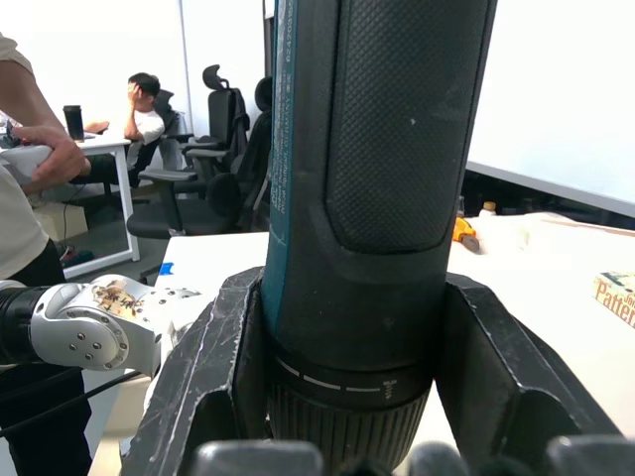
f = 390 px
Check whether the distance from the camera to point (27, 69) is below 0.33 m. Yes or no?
no
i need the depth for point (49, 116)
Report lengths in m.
The depth is 0.636 m.
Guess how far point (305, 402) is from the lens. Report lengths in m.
I'd estimate 0.076 m.
